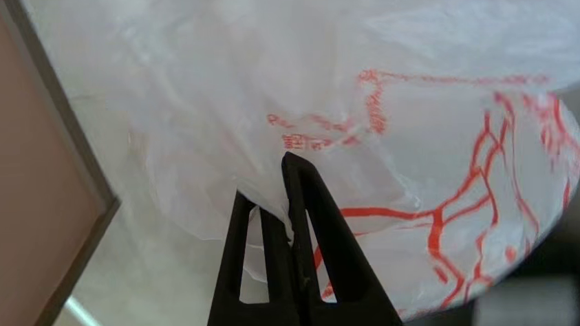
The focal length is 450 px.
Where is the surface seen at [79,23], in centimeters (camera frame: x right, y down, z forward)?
(-27.4, -18.2, 56.5)

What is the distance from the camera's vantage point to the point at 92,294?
0.884 m

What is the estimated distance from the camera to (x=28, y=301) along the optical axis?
0.464 metres

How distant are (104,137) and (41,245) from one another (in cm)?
20.0

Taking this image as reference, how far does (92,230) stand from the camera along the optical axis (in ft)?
2.017

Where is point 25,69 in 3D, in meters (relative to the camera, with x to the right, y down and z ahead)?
(-0.334, -0.119, 0.537)

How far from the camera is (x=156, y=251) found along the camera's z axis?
2.642 feet

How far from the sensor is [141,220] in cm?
76.5

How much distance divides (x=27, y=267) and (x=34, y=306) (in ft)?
0.146

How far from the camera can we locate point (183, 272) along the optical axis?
2.744 ft

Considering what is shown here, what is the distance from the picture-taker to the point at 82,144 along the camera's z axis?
632 millimetres

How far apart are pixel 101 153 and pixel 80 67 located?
5.28 inches

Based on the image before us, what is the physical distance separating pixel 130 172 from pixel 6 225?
251 mm

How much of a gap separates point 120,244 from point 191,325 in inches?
10.14

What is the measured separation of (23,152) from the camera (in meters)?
0.505

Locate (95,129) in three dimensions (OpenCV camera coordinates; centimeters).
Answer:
(-28.8, -5.0, 64.0)

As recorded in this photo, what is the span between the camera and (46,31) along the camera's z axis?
572mm

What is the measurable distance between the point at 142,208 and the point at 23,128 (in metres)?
0.275
